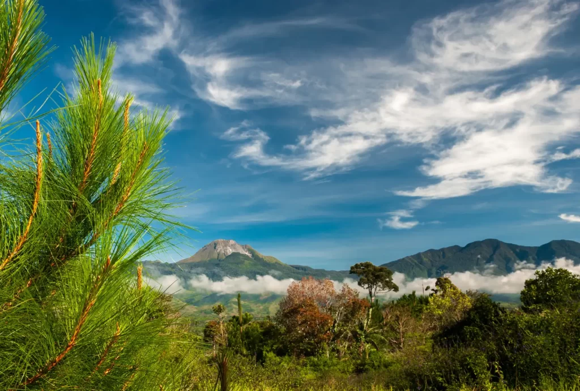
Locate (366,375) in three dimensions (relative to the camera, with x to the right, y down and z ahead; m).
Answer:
(2.38, 5.62, 12.17)

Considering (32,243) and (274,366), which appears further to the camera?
(274,366)

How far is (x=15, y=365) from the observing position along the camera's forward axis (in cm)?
229

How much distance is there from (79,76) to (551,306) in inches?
439

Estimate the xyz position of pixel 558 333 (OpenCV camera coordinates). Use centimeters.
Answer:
(523, 270, 761)

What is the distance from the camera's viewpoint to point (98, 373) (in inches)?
85.3

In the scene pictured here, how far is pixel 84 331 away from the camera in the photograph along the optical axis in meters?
1.91

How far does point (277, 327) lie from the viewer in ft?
57.8

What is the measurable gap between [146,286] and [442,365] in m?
8.09

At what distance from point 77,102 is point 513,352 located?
9200 mm

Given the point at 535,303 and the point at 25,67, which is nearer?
the point at 25,67

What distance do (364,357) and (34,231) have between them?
14779 millimetres

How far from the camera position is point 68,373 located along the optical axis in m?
2.04

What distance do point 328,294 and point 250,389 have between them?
12777mm

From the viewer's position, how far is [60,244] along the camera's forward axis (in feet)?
8.04

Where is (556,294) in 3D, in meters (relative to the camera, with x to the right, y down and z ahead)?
(6.48, 2.41, 9.48)

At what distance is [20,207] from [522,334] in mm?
9244

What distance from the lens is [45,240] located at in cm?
238

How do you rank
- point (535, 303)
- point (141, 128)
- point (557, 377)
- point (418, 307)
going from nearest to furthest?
point (141, 128) < point (557, 377) < point (535, 303) < point (418, 307)

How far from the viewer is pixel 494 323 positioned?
9.40m

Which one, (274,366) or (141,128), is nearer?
(141,128)

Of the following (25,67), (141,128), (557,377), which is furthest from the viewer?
(557,377)

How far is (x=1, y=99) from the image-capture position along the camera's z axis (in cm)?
207
